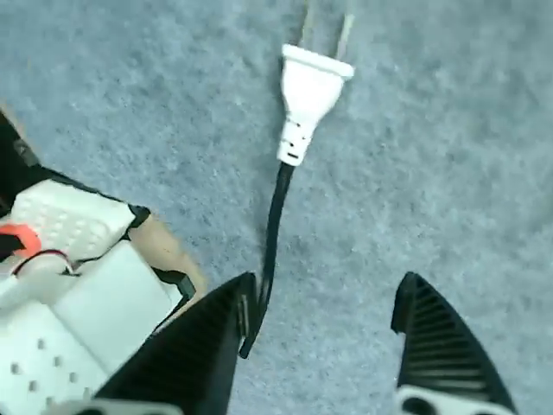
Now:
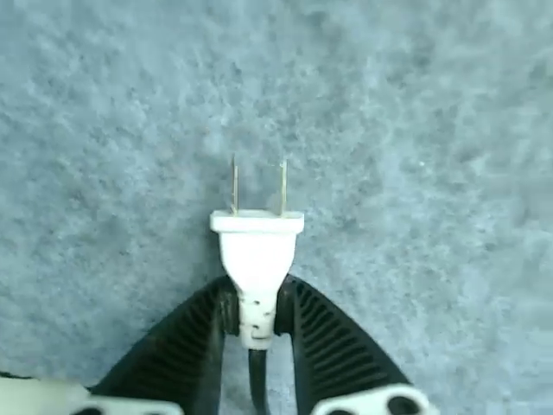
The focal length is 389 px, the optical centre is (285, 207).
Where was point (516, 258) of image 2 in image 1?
[472, 174]
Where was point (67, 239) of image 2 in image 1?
[131, 87]
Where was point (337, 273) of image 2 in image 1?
[323, 157]
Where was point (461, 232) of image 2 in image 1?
[428, 140]
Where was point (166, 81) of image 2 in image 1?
out of view
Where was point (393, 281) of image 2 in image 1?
[367, 173]
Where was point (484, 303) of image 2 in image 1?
[440, 210]
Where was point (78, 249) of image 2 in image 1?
[137, 97]
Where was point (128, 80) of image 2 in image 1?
out of view
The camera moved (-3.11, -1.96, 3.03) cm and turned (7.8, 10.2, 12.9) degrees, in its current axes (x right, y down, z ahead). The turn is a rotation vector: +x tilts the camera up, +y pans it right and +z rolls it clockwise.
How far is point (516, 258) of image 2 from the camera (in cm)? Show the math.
Match in image 1: (472, 174)
Lens distortion: small
Without the rotation = (472, 174) rotated by (-7.8, -10.2, -12.9) degrees = (387, 197)
Disparity in x = 387 - 516 = -129 px
Pixels from centre = 387 - 285 = 102 px
Depth = (focal length * move right - pixels from centre * move ahead) / disparity = (389 * (-3.11) - 102 * 3.03) / (-129) = (-1209.79 - 309.06) / (-129) = -1518.85 / (-129) = 11.8 cm
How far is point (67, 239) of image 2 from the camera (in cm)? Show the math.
Match in image 1: (131, 87)
Lens distortion: small
Without the rotation = (131, 87) rotated by (-7.8, -10.2, -12.9) degrees = (31, 182)
Disparity in y = 182 - 239 = -57 px
Pixels from centre = 182 - 207 = -25 px
Depth = (focal length * move down - pixels from centre * move ahead) / disparity = (389 * (-1.96) - (-25) * 3.03) / (-57) = (-762.44 - (-75.75)) / (-57) = -686.69 / (-57) = 12.0 cm
